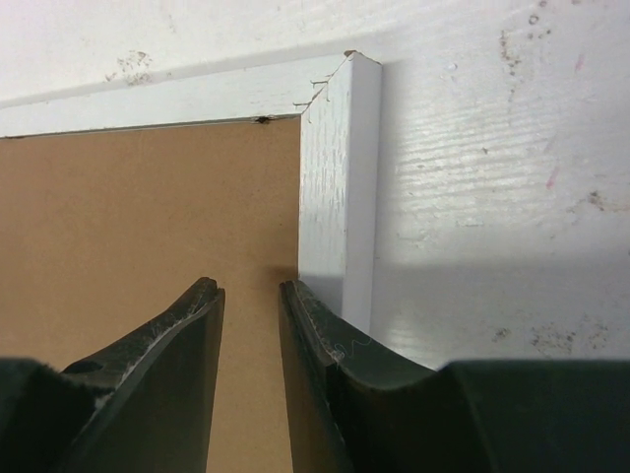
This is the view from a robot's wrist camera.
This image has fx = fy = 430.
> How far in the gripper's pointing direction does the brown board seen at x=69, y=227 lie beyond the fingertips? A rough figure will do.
7 centimetres
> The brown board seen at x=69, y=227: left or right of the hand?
left
